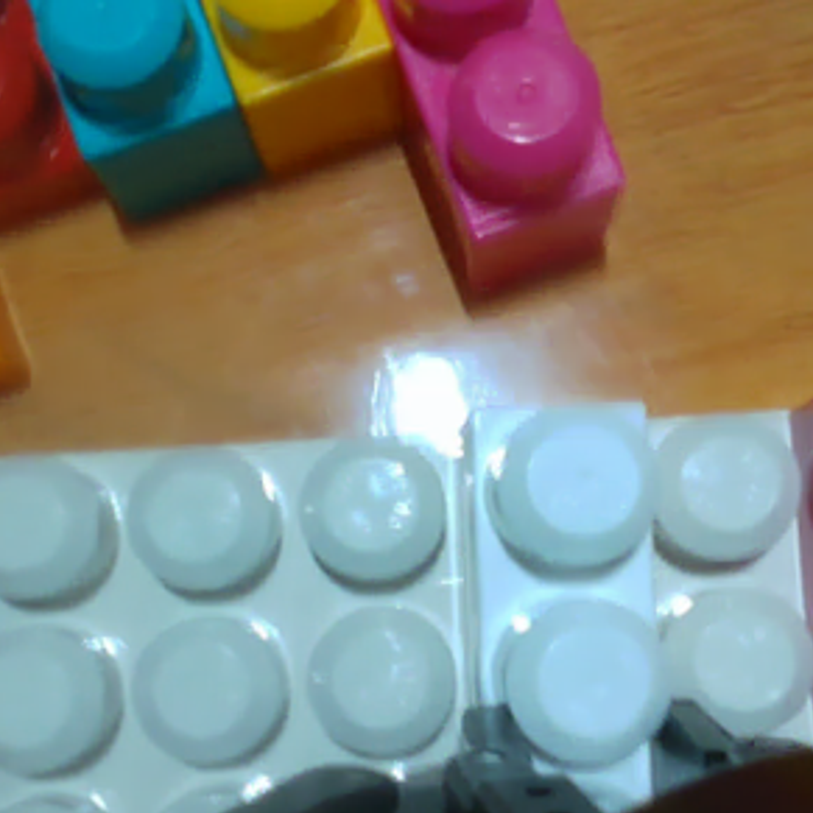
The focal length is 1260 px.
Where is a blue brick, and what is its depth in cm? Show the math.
Pixel: (160, 129)
Endpoints: (71, 117), (223, 62)
Apparent size = √((223 − 71)² + (117 − 62)²) = 162 px
Actual size ≈ 3.1 cm
Depth = focal length × actual size / apparent size = 1260 × 3.1 / 162 = 24.1 cm
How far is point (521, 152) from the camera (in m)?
0.217
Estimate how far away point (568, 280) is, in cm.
26.9
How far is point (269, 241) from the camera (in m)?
0.273
